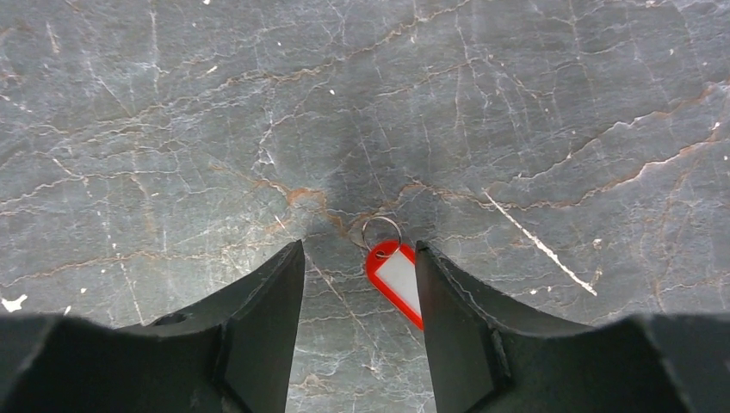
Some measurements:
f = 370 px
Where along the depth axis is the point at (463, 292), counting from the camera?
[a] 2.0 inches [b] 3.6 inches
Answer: b
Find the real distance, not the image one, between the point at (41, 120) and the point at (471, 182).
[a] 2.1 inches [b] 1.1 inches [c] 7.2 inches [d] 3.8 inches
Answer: c
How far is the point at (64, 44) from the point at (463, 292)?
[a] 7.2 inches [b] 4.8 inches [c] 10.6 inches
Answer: a
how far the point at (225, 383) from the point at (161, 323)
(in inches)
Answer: 0.8 inches
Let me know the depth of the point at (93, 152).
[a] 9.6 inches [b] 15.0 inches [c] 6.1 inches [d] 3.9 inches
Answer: c
